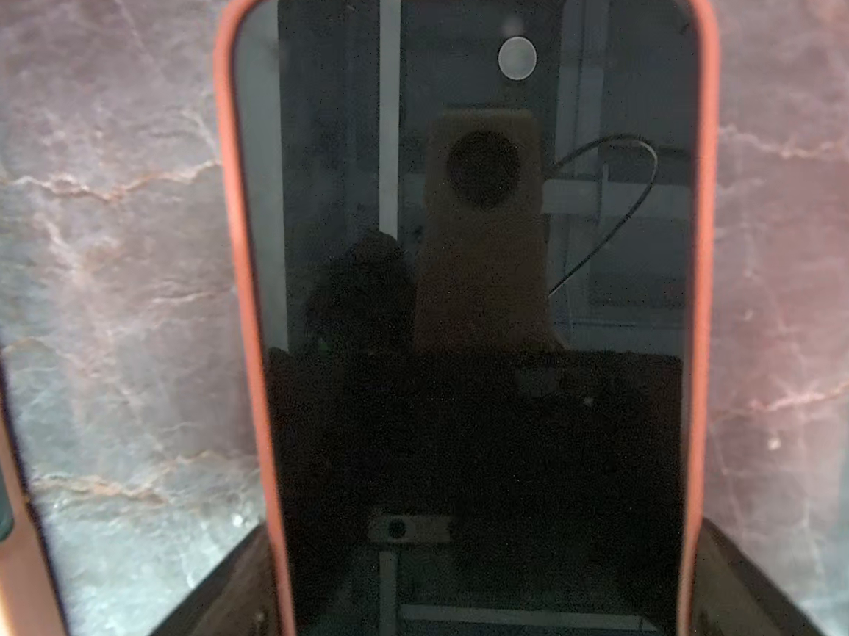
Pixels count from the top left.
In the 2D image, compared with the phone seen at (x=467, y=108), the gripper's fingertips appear lower.
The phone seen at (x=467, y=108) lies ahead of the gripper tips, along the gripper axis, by 0.6 in.
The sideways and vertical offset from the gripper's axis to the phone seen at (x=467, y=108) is 0.1 in to the left and 2.9 in up.
